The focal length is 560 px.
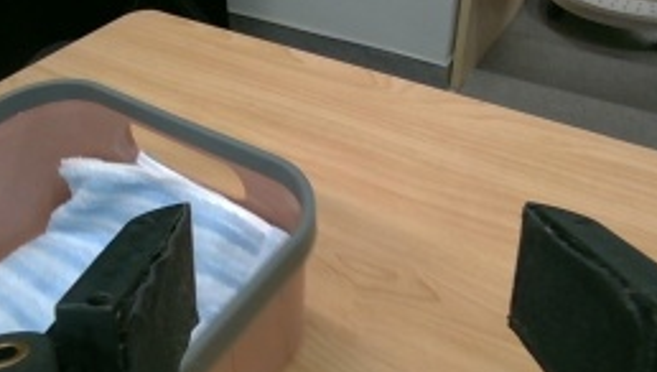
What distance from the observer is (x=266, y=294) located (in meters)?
0.194

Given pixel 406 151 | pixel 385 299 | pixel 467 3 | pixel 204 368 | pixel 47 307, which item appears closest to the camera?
pixel 204 368

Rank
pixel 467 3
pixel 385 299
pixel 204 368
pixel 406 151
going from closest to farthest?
pixel 204 368 < pixel 385 299 < pixel 406 151 < pixel 467 3

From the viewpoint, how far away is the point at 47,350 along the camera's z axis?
62 mm

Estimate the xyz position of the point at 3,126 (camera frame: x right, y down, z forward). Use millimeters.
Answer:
(-170, -31, 285)

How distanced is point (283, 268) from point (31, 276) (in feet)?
0.509

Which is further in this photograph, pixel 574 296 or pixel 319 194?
pixel 319 194

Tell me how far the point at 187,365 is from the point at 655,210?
294 mm

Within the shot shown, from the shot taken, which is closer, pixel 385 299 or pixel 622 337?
pixel 622 337

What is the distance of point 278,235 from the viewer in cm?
24.5

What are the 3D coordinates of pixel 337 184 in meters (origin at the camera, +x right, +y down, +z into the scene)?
(0.005, -0.001, 0.359)

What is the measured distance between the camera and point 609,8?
1.633 meters

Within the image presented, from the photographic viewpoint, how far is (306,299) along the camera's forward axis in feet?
0.954

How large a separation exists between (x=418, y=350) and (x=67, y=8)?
1.403 meters

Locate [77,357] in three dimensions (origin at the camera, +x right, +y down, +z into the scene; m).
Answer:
(-0.030, 0.021, 0.065)

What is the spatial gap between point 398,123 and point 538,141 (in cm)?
9.7

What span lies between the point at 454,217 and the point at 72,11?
1.349m

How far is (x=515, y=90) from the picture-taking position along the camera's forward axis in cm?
150.3

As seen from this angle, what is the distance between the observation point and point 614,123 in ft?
4.532

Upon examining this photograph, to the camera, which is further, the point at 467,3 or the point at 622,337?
the point at 467,3

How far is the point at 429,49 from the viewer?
1479 millimetres

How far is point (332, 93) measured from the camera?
1.453 ft

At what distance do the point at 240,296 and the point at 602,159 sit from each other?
11.34 inches
